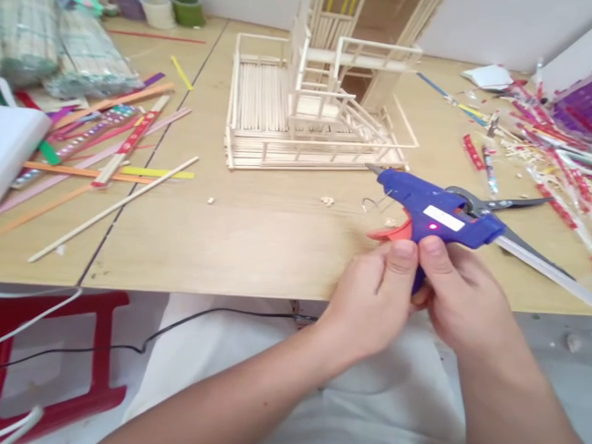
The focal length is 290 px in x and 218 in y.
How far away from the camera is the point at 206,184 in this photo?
32.4cm

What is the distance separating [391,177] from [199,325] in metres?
0.33

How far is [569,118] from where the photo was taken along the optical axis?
0.47 m

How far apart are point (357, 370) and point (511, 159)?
465 mm

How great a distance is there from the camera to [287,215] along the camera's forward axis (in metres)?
0.32

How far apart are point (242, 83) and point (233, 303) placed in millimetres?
413

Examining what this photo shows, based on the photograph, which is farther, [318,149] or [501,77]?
[501,77]

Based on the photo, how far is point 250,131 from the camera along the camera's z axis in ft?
1.21

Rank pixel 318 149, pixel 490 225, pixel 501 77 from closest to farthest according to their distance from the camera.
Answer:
pixel 490 225 → pixel 318 149 → pixel 501 77

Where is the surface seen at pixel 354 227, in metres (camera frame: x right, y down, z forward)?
(0.067, 0.007, 0.324)

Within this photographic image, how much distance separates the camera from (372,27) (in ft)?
1.18

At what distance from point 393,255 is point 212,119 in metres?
0.33

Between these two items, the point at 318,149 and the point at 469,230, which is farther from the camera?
the point at 318,149

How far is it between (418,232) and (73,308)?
845 mm

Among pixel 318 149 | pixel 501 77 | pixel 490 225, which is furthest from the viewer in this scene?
pixel 501 77

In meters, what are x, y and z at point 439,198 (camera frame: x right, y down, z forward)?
(0.102, -0.022, 0.194)

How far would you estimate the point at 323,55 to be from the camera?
0.31 meters

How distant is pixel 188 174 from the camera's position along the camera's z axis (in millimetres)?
328

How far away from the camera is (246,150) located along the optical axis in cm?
35.1

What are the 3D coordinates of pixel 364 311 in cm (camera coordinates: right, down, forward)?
(4.5, 7.7, 19.4)

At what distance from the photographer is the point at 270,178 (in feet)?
1.12

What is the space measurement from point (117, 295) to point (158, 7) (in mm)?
882
